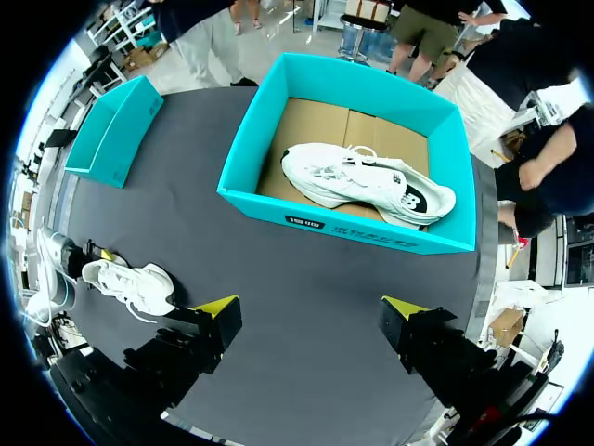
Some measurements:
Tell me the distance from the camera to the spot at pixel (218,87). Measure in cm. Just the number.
38.7
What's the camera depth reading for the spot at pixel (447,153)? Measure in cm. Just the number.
30.6
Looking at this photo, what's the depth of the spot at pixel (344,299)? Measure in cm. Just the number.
33.6
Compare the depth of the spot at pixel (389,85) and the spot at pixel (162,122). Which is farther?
spot at pixel (162,122)
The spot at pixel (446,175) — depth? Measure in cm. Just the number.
31.0
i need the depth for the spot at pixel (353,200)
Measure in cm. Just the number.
31.7
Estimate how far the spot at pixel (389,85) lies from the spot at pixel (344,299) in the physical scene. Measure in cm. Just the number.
42.0
